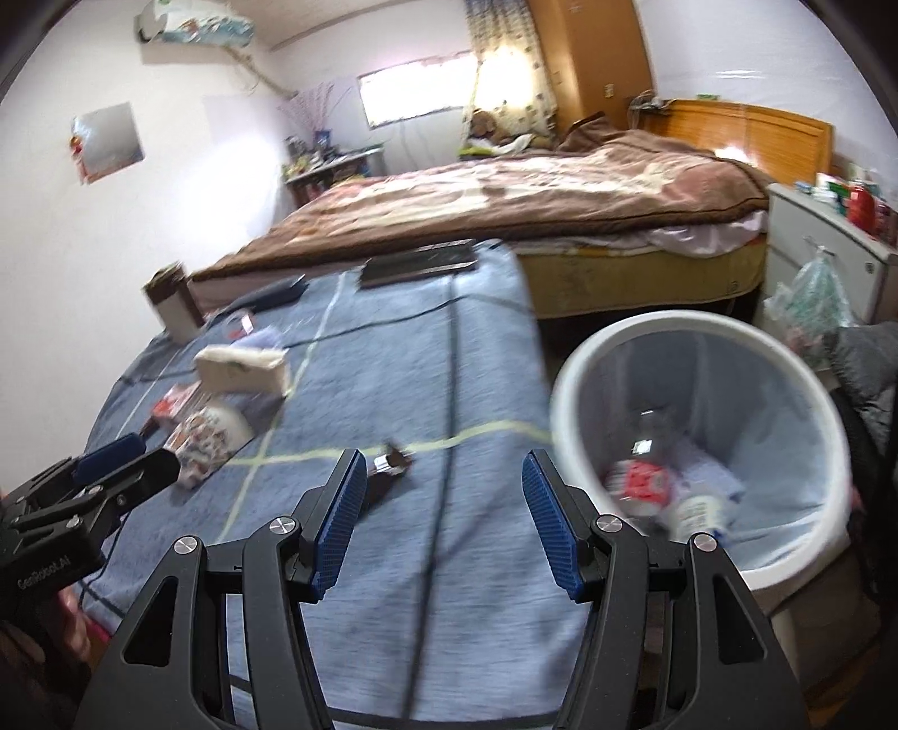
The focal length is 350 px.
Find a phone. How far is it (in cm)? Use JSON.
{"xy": [453, 257], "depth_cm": 43.2}
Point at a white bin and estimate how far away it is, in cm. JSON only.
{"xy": [734, 388], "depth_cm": 23.3}
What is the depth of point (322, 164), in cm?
220.3
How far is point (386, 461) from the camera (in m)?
0.202
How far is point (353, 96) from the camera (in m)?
2.079
